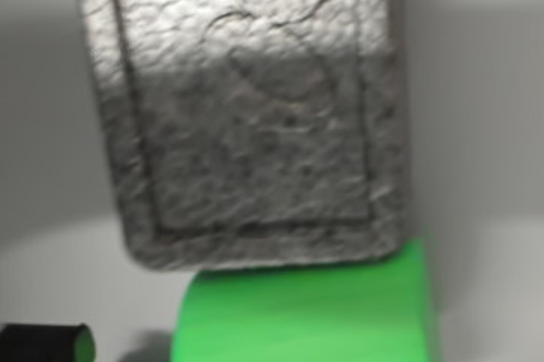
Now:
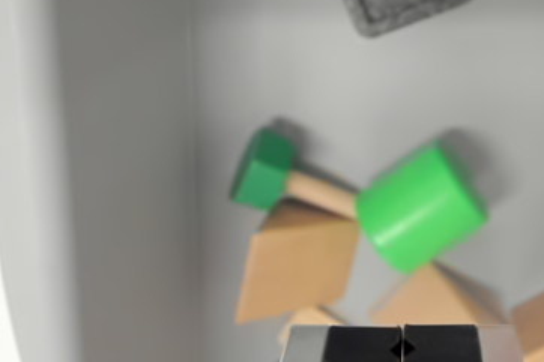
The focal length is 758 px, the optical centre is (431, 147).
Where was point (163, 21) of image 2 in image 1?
out of view
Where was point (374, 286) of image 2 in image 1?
out of view
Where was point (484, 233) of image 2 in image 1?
out of view
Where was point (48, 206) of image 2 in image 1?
out of view
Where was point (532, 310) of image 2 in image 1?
out of view
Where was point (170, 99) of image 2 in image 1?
out of view
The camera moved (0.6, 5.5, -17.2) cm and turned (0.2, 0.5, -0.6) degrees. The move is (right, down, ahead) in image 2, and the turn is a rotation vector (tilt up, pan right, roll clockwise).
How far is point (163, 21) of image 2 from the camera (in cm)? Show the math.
In image 1: out of view, so can't triangulate
Estimated depth: about 29.9 cm
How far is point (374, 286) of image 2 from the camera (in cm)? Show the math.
In image 1: out of view, so can't triangulate
Estimated depth: about 37.2 cm
